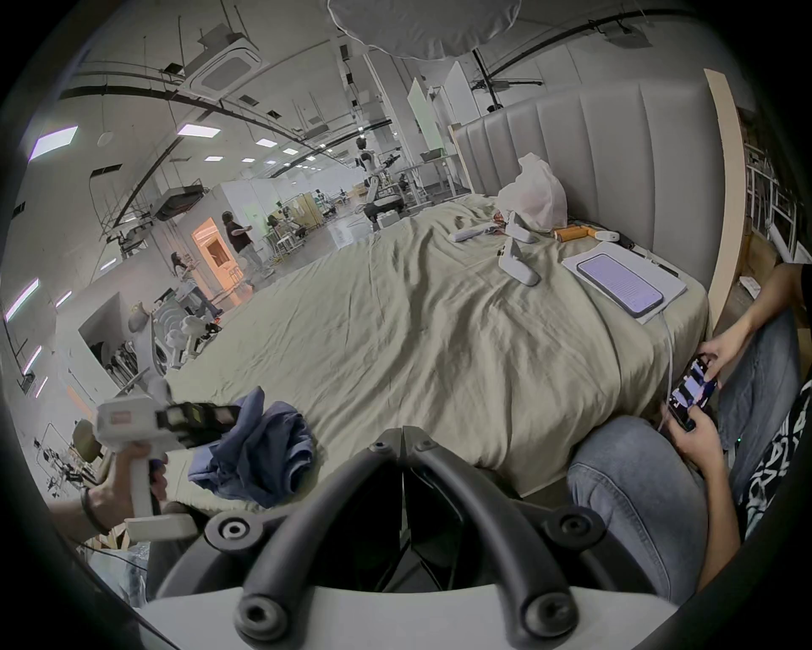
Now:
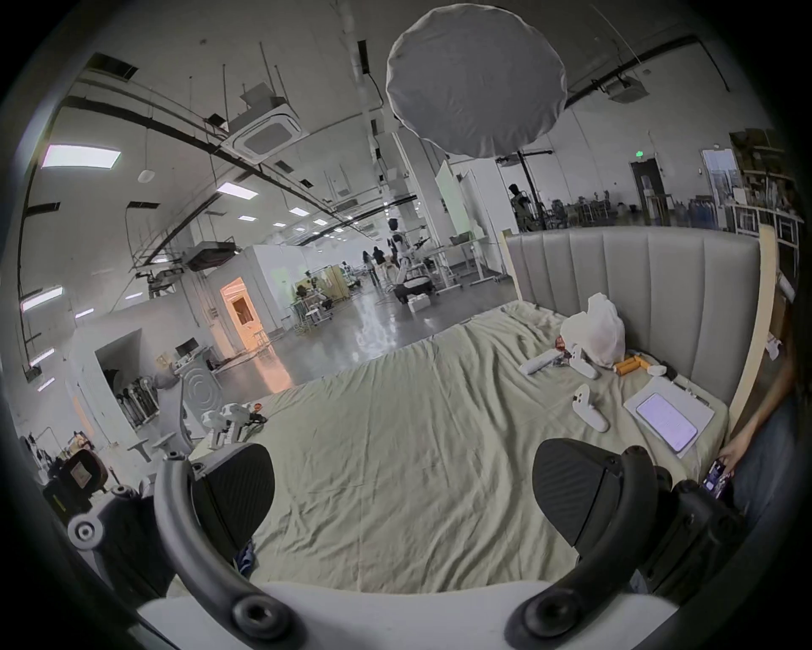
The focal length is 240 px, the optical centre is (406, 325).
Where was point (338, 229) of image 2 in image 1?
[310, 157]
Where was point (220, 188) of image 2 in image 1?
[180, 131]
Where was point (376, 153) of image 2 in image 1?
[347, 78]
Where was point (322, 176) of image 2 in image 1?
[290, 105]
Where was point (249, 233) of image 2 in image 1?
[216, 173]
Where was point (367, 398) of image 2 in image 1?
[304, 286]
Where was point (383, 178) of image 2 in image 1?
[357, 103]
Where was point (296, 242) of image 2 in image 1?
[266, 175]
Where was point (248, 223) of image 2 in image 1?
[214, 163]
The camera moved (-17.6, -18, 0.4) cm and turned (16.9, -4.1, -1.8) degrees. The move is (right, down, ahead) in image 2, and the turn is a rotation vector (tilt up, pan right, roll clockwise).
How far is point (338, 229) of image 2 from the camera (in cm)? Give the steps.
In image 1: (310, 157)
Lens distortion: too large to triangulate
Depth by eye: about 708.5 cm
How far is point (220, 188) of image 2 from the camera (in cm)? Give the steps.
In image 1: (180, 131)
Lens distortion: too large to triangulate
Depth by eye: about 296.8 cm
